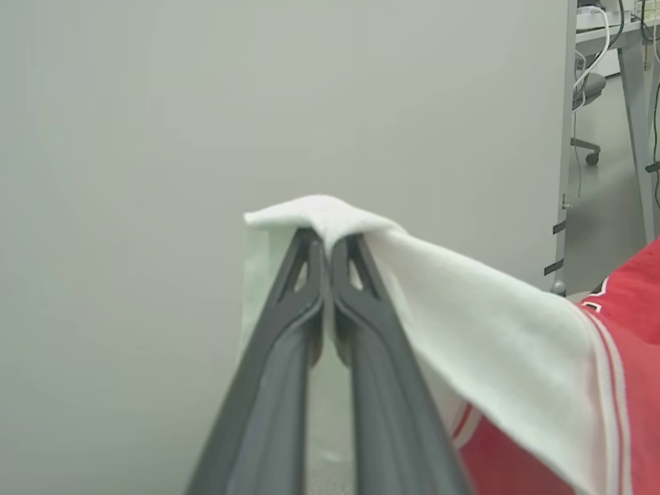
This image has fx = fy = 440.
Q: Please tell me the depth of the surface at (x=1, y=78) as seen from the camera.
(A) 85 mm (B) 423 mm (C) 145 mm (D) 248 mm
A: B
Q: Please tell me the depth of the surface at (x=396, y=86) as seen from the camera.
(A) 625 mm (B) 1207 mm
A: A
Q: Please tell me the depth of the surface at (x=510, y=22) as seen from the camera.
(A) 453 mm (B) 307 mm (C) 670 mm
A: C
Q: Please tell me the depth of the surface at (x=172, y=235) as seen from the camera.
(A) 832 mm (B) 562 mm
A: B
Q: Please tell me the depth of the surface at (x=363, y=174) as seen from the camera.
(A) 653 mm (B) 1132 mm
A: A
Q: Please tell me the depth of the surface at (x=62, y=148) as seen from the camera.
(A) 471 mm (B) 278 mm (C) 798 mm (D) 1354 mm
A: A
